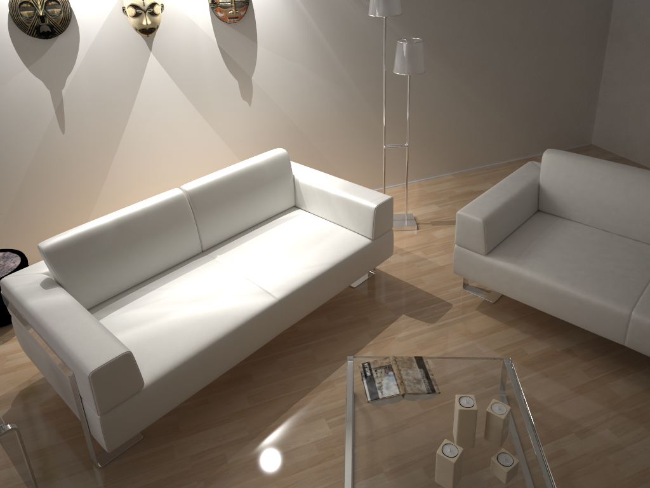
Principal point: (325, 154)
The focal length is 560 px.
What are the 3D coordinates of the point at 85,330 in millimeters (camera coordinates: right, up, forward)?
(-920, -674, 2134)

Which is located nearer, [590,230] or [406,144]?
[590,230]

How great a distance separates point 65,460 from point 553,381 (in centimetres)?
215

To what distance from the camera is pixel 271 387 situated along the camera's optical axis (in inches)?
102

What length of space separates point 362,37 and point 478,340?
85.6 inches

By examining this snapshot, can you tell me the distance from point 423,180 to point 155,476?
302 cm

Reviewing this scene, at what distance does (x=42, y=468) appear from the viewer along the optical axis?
2.25m

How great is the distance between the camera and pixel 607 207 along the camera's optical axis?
117 inches

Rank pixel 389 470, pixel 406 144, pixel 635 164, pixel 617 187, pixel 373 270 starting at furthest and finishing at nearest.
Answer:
pixel 635 164 > pixel 406 144 > pixel 373 270 > pixel 617 187 > pixel 389 470

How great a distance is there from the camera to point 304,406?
2484mm

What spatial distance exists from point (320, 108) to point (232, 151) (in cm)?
70

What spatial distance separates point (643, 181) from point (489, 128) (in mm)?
1872

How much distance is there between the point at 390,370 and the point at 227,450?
29.6 inches

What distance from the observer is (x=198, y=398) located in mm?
2553

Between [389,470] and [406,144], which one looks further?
[406,144]

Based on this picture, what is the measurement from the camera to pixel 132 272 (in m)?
2.68

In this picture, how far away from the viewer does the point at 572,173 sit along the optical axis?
3.10 metres

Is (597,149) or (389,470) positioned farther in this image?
(597,149)

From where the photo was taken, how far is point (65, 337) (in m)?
2.11

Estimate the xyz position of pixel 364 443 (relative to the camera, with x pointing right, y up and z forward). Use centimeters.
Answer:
(14, -104, 201)

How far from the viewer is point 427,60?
423 cm

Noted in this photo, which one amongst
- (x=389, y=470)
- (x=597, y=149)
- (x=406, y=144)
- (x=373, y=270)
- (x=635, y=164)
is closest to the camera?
(x=389, y=470)

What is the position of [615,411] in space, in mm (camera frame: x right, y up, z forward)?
(1255, -1107, 2402)
